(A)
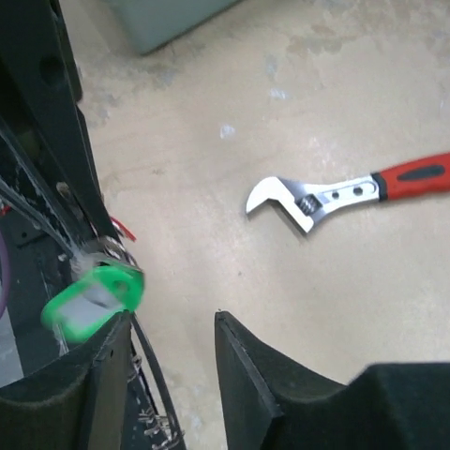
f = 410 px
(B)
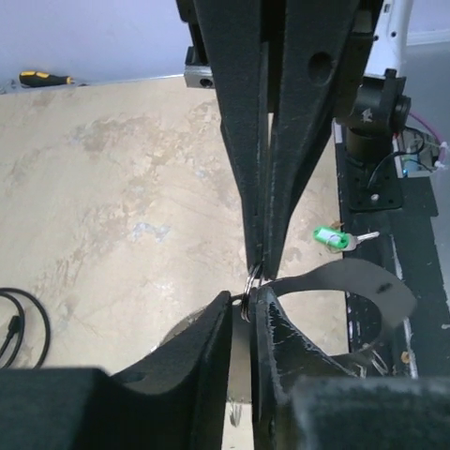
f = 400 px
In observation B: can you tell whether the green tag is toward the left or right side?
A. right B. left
A
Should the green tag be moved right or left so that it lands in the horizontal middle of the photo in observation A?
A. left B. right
B
